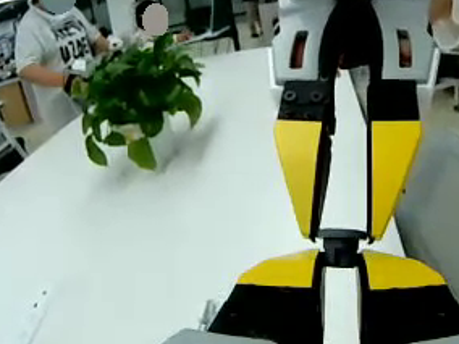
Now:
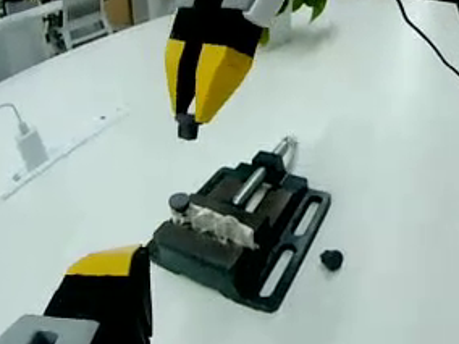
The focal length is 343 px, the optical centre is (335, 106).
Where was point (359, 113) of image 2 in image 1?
[264, 244]
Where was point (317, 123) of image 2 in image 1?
[227, 270]
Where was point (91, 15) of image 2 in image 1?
out of view
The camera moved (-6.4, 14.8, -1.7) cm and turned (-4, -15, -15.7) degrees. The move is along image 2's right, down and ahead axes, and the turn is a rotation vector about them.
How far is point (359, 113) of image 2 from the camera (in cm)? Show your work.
Same point in image 1: (264, 244)
Lens distortion: too large to triangulate
Estimated depth ≈ 54.0 cm
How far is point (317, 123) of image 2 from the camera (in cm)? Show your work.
Same point in image 1: (227, 270)
Lens distortion: too large to triangulate
Estimated depth ≈ 50.5 cm
